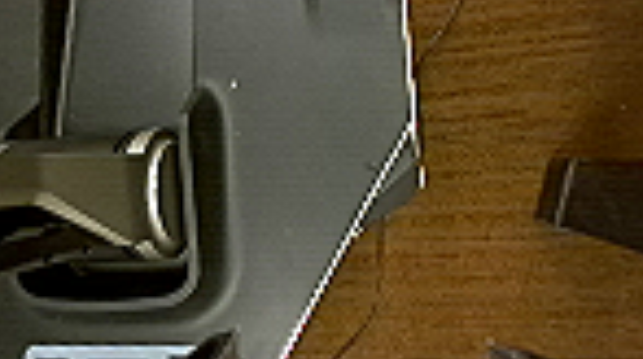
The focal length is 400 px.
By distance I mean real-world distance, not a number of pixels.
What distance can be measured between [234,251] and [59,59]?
333 mm

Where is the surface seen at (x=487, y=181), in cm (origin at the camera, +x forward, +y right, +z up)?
(65.0, 26.9, -0.4)

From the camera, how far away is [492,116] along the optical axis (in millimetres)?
642

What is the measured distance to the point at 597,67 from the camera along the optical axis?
0.62 m

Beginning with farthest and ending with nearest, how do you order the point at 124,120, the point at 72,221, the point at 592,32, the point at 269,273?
the point at 592,32
the point at 124,120
the point at 269,273
the point at 72,221

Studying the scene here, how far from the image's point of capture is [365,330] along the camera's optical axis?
0.70m

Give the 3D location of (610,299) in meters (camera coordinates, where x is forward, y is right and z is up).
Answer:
(0.645, 0.462, -0.193)

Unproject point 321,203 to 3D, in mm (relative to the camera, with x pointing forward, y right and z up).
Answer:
(395, 0, -24)

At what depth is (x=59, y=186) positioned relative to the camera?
0.26 metres

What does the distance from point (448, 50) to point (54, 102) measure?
563mm

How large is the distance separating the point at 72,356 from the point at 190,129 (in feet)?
0.94

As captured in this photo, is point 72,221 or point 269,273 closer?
point 72,221

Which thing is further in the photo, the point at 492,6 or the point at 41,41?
the point at 492,6

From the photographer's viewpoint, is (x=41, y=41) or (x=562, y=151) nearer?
(x=41, y=41)

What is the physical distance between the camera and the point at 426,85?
648mm

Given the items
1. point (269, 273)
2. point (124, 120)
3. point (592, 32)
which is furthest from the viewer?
point (592, 32)

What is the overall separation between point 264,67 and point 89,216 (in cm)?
22.5

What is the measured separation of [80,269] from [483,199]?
1.893 feet

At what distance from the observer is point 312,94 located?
408mm

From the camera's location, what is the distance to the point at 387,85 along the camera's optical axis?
1.326 feet

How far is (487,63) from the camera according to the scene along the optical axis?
63.5 centimetres

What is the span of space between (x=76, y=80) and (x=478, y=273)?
0.65m

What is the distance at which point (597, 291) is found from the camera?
646 millimetres
